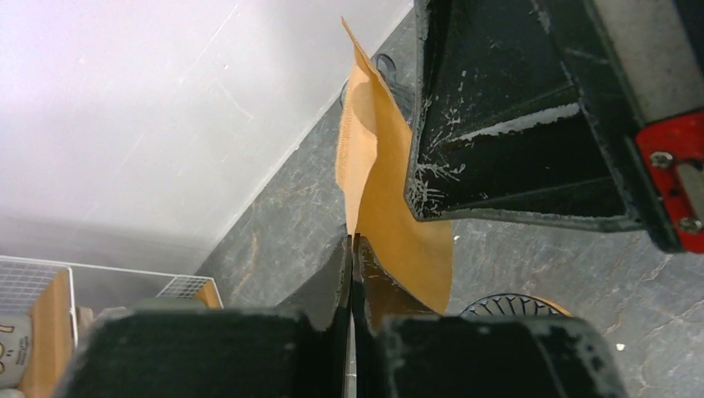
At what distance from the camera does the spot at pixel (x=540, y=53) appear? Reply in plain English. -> Around 6.7 centimeters.
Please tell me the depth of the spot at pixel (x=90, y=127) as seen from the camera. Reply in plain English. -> The spot at pixel (x=90, y=127) sits about 48.8 centimeters away.
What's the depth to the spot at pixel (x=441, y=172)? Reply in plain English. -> The spot at pixel (x=441, y=172) sits about 10.8 centimeters away.
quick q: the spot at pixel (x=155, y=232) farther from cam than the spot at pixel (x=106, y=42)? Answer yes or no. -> Yes
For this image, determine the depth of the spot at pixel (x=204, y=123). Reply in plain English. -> About 57.3 centimeters.
